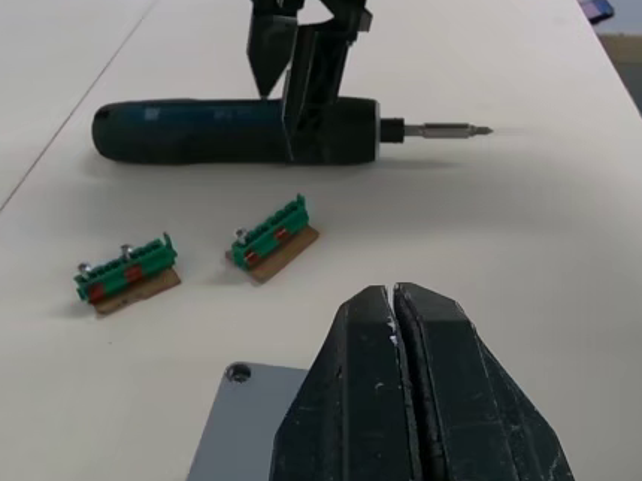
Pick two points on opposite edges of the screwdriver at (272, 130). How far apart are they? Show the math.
Physical span ≈ 24.6 cm
Edge pixels: (93, 130), (491, 130)
Span in the image = 491 − 93 = 398 px
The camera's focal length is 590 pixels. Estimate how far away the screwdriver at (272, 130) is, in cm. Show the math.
Distance = focal length × physical span ÷ span in the image = 590 × 24.6 ÷ 398 = 36.5 cm
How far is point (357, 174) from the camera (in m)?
0.353
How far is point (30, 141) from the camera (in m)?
0.399
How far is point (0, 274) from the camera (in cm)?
30.3
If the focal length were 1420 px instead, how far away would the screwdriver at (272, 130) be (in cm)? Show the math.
Distance = focal length × physical span ÷ span in the image = 1420 × 24.6 ÷ 398 = 87.8 cm
